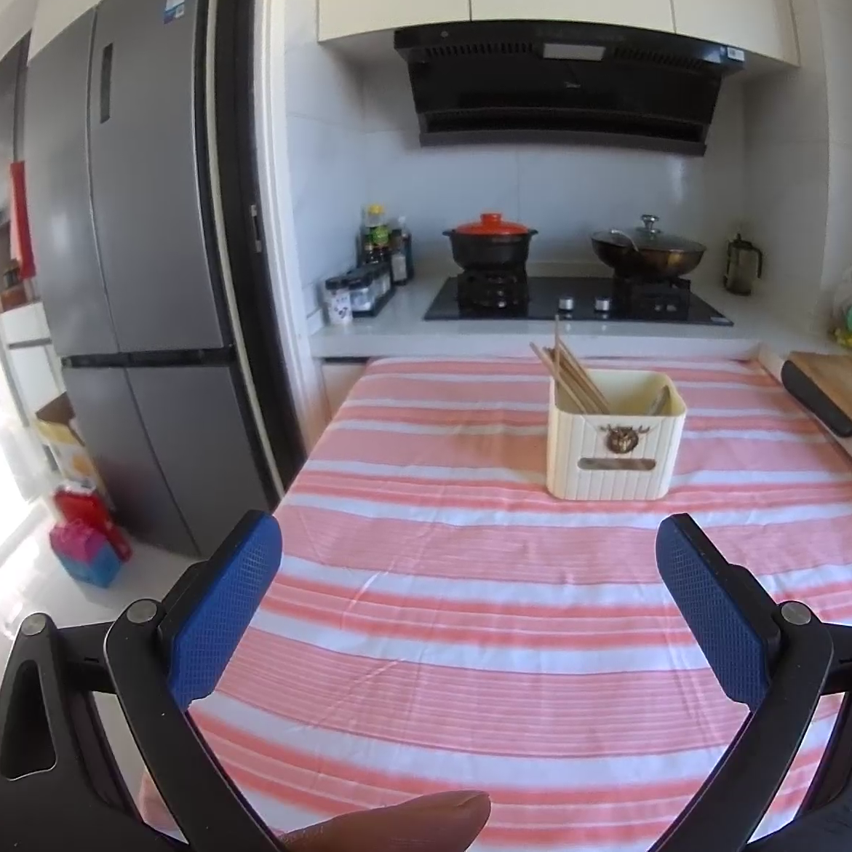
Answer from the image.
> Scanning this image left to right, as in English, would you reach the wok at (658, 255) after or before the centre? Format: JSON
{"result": "after"}
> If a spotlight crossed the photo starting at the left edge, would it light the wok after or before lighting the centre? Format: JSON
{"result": "after"}
